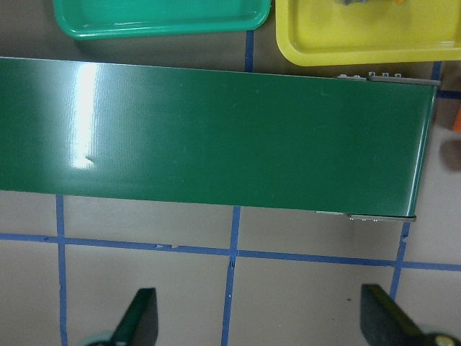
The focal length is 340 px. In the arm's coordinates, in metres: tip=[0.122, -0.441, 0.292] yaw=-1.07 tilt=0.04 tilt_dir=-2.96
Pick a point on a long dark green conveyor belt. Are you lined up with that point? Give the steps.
Long dark green conveyor belt: at (90, 129)
Going straight down, the gripper lands at: (245, 194)
Offset right in the picture ≈ -0.172 m
Offset up in the picture ≈ 0.077 m
Picture right, in the arm's axes = (cos(yaw), sin(yaw)) = (cos(-1.07), sin(-1.07)) = (0.480, -0.877)
Picture up, in the arm's axes = (-sin(yaw), cos(yaw)) = (0.877, 0.480)
Move = offset right × picture right + offset up × picture up = -0.172 × (0.480, -0.877) + 0.077 × (0.877, 0.480) = (-0.015, 0.188) m
Goal = tip + move = (0.122, -0.441) + (-0.015, 0.188) = (0.107, -0.253) m
Length of the move = √((-0.015)² + 0.188²) = 0.189 m
Lined up (within 0.02 m)? 0.189 ≥ 0.02, so no
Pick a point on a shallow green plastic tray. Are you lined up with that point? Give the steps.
Shallow green plastic tray: at (85, 19)
Going straight down, the gripper lands at: (245, 194)
Offset right in the picture ≈ -0.192 m
Offset up in the picture ≈ 0.210 m
Picture right, in the arm's axes = (cos(yaw), sin(yaw)) = (cos(-1.07), sin(-1.07)) = (0.480, -0.877)
Picture up, in the arm's axes = (-sin(yaw), cos(yaw)) = (0.877, 0.480)
Move = offset right × picture right + offset up × picture up = -0.192 × (0.480, -0.877) + 0.210 × (0.877, 0.480) = (0.092, 0.269) m
Goal = tip + move = (0.122, -0.441) + (0.092, 0.269) = (0.214, -0.172) m
Length of the move = √(0.092² + 0.269²) = 0.284 m
Lined up (within 0.02 m)? 0.284 ≥ 0.02, so no
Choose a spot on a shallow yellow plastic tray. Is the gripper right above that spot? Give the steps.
Shallow yellow plastic tray: at (319, 32)
Going straight down, the gripper lands at: (245, 194)
Offset right in the picture ≈ 0.096 m
Offset up in the picture ≈ 0.189 m
Picture right, in the arm's axes = (cos(yaw), sin(yaw)) = (cos(-1.07), sin(-1.07)) = (0.480, -0.877)
Picture up, in the arm's axes = (-sin(yaw), cos(yaw)) = (0.877, 0.480)
Move = offset right × picture right + offset up × picture up = 0.096 × (0.480, -0.877) + 0.189 × (0.877, 0.480) = (0.212, 0.007) m
Goal = tip + move = (0.122, -0.441) + (0.212, 0.007) = (0.334, -0.434) m
Length of the move = √(0.212² + 0.007²) = 0.212 m
Lined up (within 0.02 m)? 0.212 ≥ 0.02, so no
